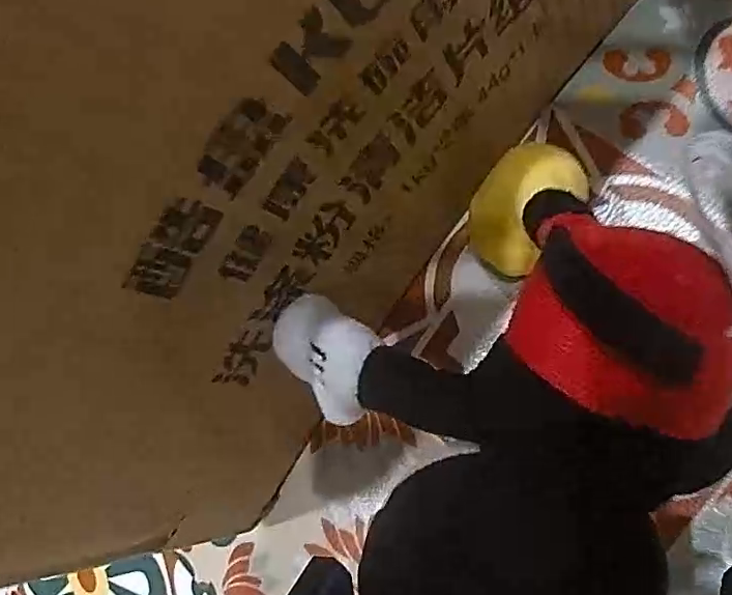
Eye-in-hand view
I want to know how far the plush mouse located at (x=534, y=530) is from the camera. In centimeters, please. 10.0 centimeters.
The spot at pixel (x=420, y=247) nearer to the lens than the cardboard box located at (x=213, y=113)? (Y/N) N.
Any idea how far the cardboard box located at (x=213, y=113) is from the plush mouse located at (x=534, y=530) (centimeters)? 8.3 centimeters.
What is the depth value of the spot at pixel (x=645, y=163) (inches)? 6.1 inches.
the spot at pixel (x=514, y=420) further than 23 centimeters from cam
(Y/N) N.
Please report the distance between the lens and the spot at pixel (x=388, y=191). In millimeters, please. 133 millimeters.
